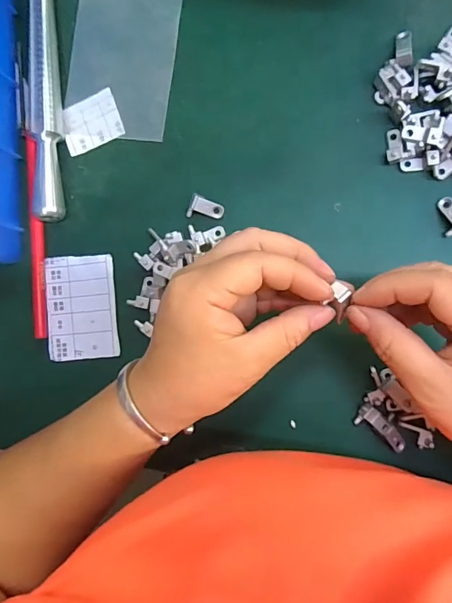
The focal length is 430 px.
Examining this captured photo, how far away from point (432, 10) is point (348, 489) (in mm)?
317

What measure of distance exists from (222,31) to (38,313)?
0.250m

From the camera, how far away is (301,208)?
30.1 cm

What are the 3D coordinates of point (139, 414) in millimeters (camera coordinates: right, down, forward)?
(-45, 59, 226)

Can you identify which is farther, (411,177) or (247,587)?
(411,177)

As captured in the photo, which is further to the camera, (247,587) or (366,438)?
(366,438)

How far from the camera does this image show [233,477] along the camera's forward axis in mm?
208

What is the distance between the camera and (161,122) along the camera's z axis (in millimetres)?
316

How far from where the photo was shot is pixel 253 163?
1.017 ft

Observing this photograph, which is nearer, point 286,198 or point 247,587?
point 247,587

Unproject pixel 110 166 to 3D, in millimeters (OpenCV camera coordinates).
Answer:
(-87, -102, 324)

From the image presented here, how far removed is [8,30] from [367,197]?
292 millimetres

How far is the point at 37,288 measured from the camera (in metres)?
0.326

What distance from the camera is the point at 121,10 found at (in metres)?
0.320

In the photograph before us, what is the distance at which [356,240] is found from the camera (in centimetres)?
29.7

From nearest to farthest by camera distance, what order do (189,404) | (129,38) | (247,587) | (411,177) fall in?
(247,587), (189,404), (411,177), (129,38)

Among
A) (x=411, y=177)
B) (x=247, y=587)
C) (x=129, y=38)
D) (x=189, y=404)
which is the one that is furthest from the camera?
(x=129, y=38)

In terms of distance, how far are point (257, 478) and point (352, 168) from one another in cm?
21.3

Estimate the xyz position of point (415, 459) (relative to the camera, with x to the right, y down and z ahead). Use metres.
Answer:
(0.126, 0.105, 0.283)

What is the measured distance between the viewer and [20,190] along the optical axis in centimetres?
33.2

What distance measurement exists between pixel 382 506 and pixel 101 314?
8.81 inches

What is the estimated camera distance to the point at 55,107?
1.037 ft

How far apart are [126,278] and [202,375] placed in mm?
133
